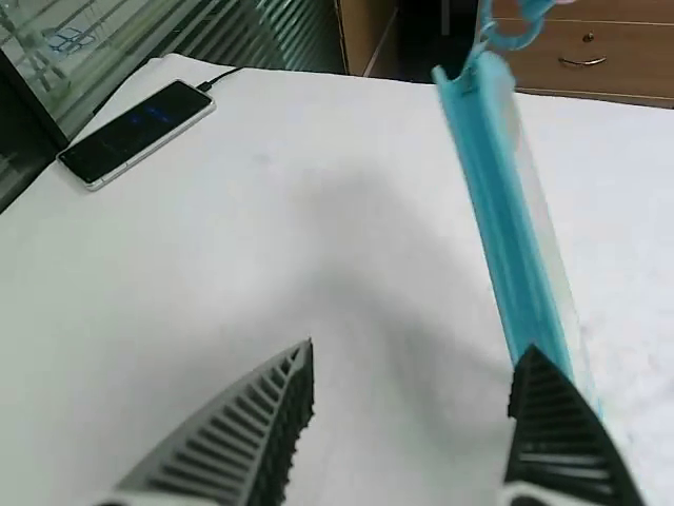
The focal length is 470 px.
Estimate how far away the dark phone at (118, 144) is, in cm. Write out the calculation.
Real span ≈ 17.2 cm
Edges: (74, 174), (200, 90)
Span in pixels = √((200 − 74)² + (174 − 90)²) = 151 px
Depth = focal length × real span ÷ span in pixels = 470 × 17.2 ÷ 151 = 53.5 cm
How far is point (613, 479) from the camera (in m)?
0.078
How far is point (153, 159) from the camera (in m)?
0.514
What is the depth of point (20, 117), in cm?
51.2
